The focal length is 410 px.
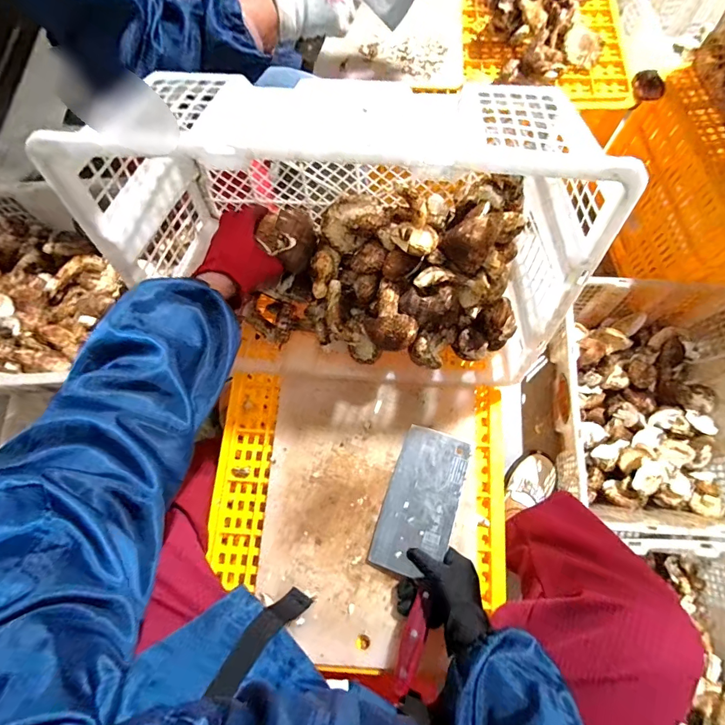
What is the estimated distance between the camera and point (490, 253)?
1.575ft

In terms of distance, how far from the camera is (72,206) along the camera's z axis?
0.369 meters

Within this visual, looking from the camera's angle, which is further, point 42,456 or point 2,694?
point 42,456

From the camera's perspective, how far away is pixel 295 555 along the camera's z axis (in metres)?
0.543

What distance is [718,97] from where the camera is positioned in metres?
0.694

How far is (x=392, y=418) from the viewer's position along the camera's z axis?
0.586 metres

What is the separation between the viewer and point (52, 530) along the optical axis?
252 millimetres

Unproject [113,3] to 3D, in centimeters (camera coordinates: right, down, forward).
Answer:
(-26.4, -38.3, 45.5)

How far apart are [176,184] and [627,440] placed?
87.7cm

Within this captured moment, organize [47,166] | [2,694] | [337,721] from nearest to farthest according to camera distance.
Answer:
[2,694]
[337,721]
[47,166]

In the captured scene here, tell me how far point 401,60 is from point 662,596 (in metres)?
0.901

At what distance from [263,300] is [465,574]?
47.8 cm

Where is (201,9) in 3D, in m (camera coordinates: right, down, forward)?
(-0.189, -0.417, 0.498)

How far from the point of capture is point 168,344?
1.209 feet

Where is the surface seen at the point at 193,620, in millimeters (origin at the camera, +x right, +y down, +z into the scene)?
(-175, 271, 434)

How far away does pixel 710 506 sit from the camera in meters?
0.723

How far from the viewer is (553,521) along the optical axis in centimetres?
63.3

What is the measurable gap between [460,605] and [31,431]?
0.427 metres

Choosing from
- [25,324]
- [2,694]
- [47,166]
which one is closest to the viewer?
[2,694]

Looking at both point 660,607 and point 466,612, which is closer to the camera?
point 660,607

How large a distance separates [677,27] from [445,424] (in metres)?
1.366

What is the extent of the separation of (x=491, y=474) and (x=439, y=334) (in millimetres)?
212
